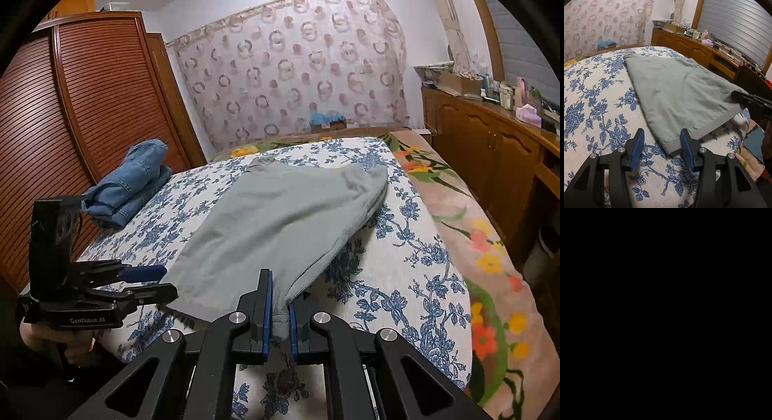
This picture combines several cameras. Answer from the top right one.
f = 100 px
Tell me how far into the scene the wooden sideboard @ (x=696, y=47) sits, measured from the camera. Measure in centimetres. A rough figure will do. 117 centimetres
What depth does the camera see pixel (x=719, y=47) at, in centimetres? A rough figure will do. 120 centimetres
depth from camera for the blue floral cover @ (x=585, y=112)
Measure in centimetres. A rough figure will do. 12 centimetres
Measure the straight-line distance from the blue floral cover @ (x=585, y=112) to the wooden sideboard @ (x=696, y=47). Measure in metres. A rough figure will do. 1.41 metres
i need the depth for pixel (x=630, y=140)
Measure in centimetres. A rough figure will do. 9 centimetres
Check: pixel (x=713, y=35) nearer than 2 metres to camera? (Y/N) Y
